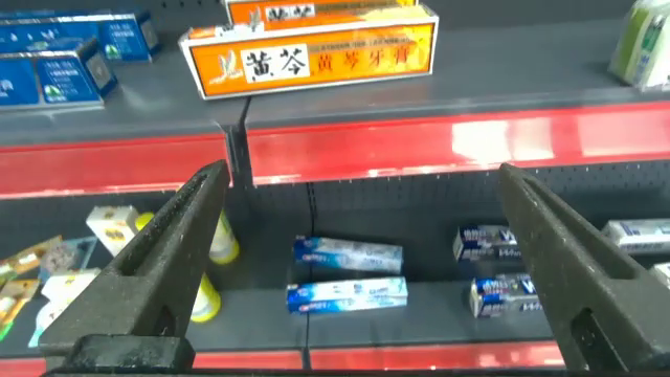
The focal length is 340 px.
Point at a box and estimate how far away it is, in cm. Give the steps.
Location: (247, 61)
Endpoints: (188, 65), (435, 40)
Size in the image = √((435 − 188)² + (65 − 40)²) = 248 px
Physical size ≈ 18.3 cm
Distance = focal length × physical size / size in the image = 340 × 18.3 / 248 = 25.1 cm
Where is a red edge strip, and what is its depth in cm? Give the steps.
Location: (599, 134)
Endpoints: (458, 116), (462, 171)
Size in the image = √((462 − 458)² + (171 − 116)²) = 55 px
Physical size ≈ 3.9 cm
Distance = focal length × physical size / size in the image = 340 × 3.9 / 55 = 24.1 cm
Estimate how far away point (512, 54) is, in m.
0.283
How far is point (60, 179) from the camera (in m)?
0.257
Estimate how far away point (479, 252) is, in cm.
60.7
